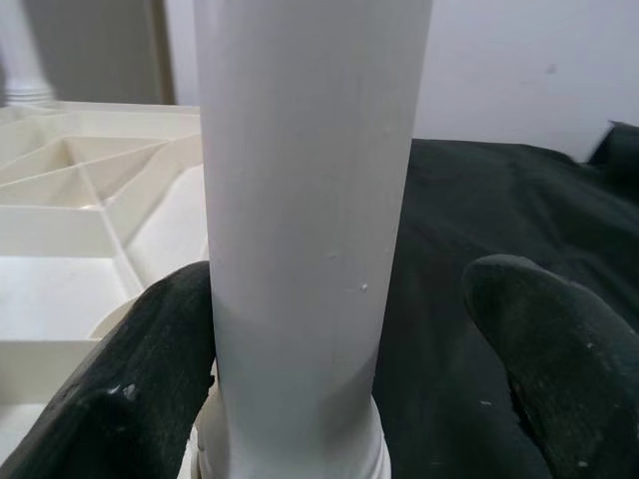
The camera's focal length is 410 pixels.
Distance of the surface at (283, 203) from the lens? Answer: roughly 2.5 inches
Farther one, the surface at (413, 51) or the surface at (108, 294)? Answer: the surface at (108, 294)
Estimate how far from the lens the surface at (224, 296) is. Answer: roughly 3.0 inches
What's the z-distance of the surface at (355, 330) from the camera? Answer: roughly 3.0 inches
